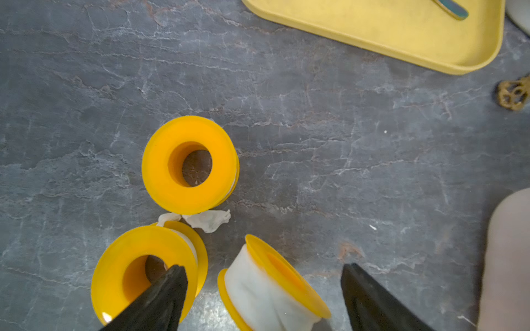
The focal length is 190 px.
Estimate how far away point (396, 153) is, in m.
0.15
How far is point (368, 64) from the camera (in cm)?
15.6
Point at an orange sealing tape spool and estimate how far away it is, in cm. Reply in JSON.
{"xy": [190, 133], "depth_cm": 11.8}
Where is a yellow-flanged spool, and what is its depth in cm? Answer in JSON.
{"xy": [120, 280], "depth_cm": 10.5}
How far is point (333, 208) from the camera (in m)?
0.14
